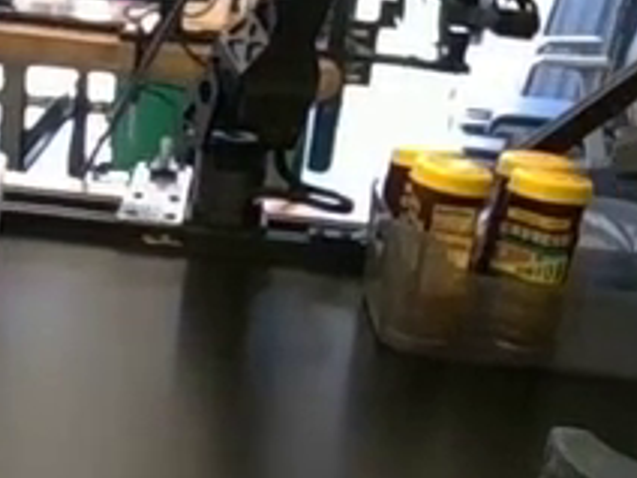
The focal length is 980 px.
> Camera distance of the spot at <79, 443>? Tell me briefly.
From the viewpoint of this photo, the spot at <79, 443> is 458mm away.
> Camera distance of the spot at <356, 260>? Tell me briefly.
From the viewpoint of this photo, the spot at <356, 260> is 762mm away.
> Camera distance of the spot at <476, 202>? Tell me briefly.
From the viewpoint of this photo, the spot at <476, 202> is 633mm away.
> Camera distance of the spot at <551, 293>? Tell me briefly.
From the viewpoint of this photo, the spot at <551, 293> is 621mm away.
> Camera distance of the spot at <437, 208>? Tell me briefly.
From the viewpoint of this photo, the spot at <437, 208> is 632mm away.
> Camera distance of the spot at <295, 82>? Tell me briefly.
From the viewpoint of this photo, the spot at <295, 82> is 736mm away.
